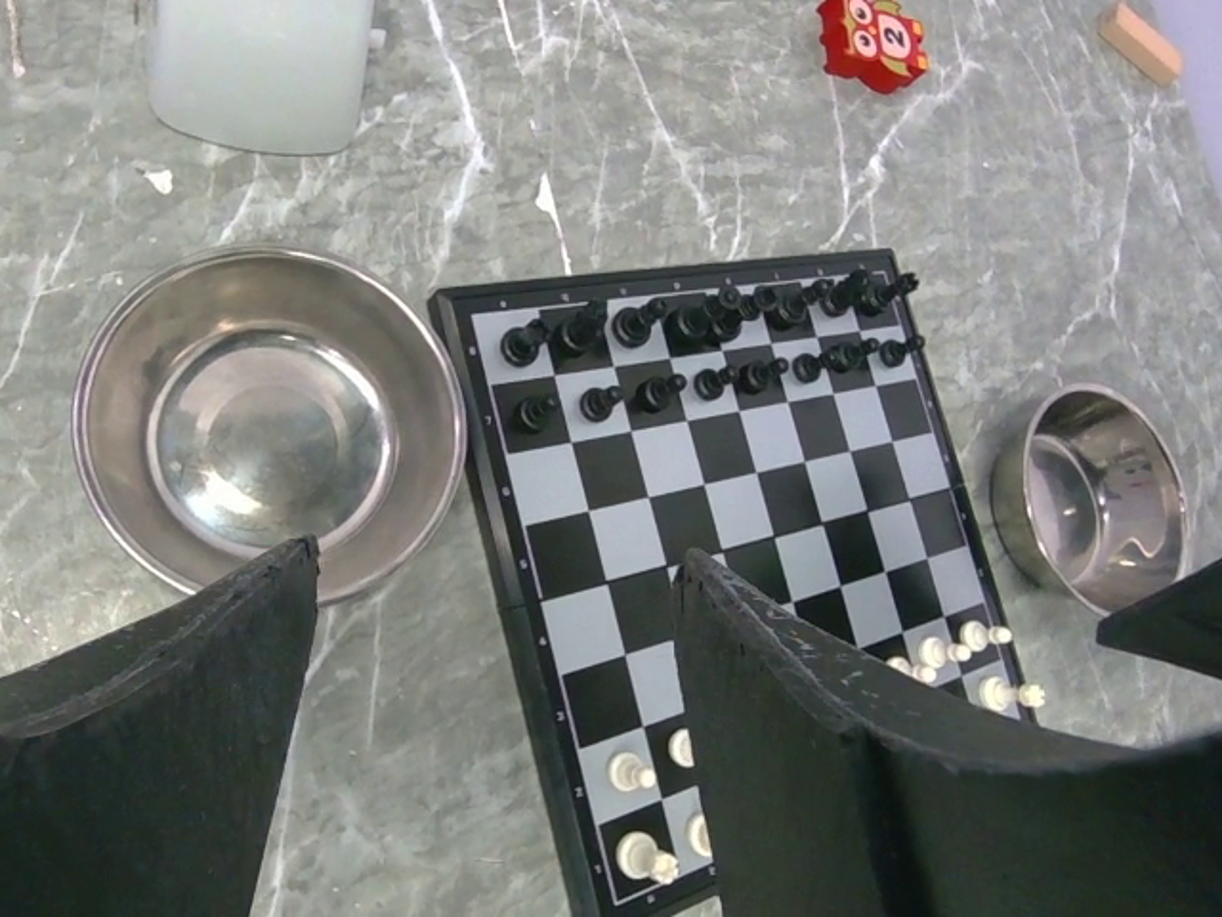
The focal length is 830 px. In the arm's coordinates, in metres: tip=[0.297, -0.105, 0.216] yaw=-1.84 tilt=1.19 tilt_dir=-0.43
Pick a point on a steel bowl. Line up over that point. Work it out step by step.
Steel bowl: pixel (268, 400)
Where the gripper would land: (321, 632)
Error right in the picture ≈ -0.029 m
Error up in the picture ≈ 0.091 m
Picture right, in the arm's axes = (cos(yaw), sin(yaw)) = (cos(-1.84), sin(-1.84)) = (-0.266, -0.964)
Picture up, in the arm's axes = (-sin(yaw), cos(yaw)) = (0.964, -0.266)
Move = error right · picture right + error up · picture up = -0.029 · (-0.266, -0.964) + 0.091 · (0.964, -0.266) = (0.095, 0.004) m
Target = tip + move = (0.297, -0.105) + (0.095, 0.004) = (0.392, -0.101) m
Length of the move = √(0.095² + 0.004²) = 0.095 m
Already lined up (within 0.02 m)? 0.095 ≥ 0.02, so no
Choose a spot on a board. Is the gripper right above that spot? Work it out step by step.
Board: pixel (795, 476)
Where the gripper would land: (321, 632)
Error right in the picture ≈ 0.225 m
Error up in the picture ≈ 0.084 m
Picture right, in the arm's axes = (cos(yaw), sin(yaw)) = (cos(-1.84), sin(-1.84)) = (-0.266, -0.964)
Picture up, in the arm's axes = (-sin(yaw), cos(yaw)) = (0.964, -0.266)
Move = error right · picture right + error up · picture up = 0.225 · (-0.266, -0.964) + 0.084 · (0.964, -0.266) = (0.021, -0.239) m
Target = tip + move = (0.297, -0.105) + (0.021, -0.239) = (0.318, -0.344) m
Length of the move = √(0.021² + (-0.239)²) = 0.240 m
Lined up (within 0.02 m)? 0.240 ≥ 0.02, so no
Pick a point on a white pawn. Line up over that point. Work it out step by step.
White pawn: pixel (632, 774)
Where the gripper would land: (321, 632)
Error right in the picture ≈ 0.126 m
Error up in the picture ≈ -0.054 m
Picture right, in the arm's axes = (cos(yaw), sin(yaw)) = (cos(-1.84), sin(-1.84)) = (-0.266, -0.964)
Picture up, in the arm's axes = (-sin(yaw), cos(yaw)) = (0.964, -0.266)
Move = error right · picture right + error up · picture up = 0.126 · (-0.266, -0.964) + (-0.054) · (0.964, -0.266) = (-0.086, -0.107) m
Target = tip + move = (0.297, -0.105) + (-0.086, -0.107) = (0.211, -0.212) m
Length of the move = √((-0.086)² + (-0.107)²) = 0.137 m
Already lined up (within 0.02 m)? 0.137 ≥ 0.02, so no
